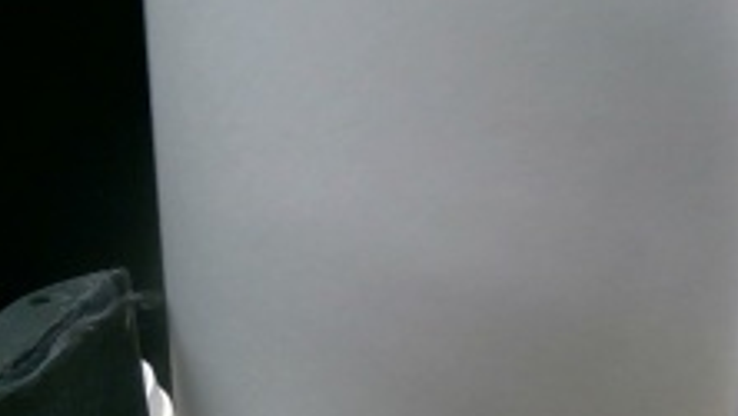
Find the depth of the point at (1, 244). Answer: 105.6 centimeters.
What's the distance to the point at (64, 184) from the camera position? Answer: 112.2 centimeters.
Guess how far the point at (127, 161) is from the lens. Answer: 121.1 centimeters.
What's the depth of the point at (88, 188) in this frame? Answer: 115.8 centimeters.
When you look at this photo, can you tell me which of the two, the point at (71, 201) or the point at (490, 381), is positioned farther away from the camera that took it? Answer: The point at (71, 201).
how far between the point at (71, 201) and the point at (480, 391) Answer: 115.9 centimeters.
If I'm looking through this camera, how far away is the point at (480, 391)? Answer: 7.1 centimeters.
